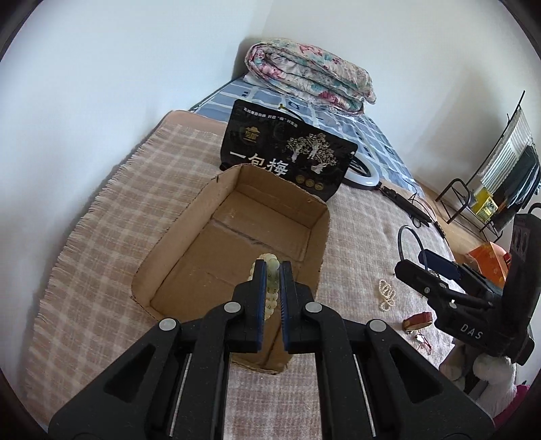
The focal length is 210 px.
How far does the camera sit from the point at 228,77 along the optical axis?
88.7 centimetres

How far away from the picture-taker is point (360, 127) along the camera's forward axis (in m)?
1.088

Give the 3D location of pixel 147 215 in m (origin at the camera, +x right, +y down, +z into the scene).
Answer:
(-0.189, 0.003, 0.280)

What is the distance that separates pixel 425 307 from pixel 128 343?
0.530 metres

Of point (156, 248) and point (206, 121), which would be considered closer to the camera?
point (156, 248)

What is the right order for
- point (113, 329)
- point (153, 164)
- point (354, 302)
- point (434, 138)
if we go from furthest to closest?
1. point (434, 138)
2. point (153, 164)
3. point (354, 302)
4. point (113, 329)

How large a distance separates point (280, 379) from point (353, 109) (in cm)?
124.6

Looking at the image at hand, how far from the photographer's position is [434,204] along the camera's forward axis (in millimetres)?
1603

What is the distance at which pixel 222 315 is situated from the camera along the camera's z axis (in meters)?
0.071

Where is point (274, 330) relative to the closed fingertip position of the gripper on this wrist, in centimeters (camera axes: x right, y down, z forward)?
(0.5, 11.1, 10.1)

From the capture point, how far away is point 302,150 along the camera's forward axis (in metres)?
0.362

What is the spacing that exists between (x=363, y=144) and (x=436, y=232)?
1.710ft

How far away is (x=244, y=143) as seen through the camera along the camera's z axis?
35.7cm

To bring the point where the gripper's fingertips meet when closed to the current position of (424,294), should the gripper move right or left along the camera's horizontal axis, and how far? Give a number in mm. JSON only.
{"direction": "right", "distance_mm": 126}

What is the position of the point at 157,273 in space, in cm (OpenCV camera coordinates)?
(-13.0, 6.9, 20.5)

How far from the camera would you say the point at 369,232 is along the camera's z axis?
425 millimetres

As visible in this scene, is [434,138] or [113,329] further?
[434,138]

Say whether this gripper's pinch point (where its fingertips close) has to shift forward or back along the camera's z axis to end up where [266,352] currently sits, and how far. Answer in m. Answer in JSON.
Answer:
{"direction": "forward", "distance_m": 0.079}

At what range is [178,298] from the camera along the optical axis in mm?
218

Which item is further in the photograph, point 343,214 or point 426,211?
point 426,211

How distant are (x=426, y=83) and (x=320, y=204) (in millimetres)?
1797

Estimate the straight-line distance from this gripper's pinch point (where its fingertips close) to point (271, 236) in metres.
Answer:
0.197

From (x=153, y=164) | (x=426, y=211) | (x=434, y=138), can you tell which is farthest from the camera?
(x=434, y=138)

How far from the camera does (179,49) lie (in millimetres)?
354

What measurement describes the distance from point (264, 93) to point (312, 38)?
2.504 ft

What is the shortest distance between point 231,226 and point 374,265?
0.927ft

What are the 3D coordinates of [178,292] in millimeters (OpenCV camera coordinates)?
(-113, 96, 223)
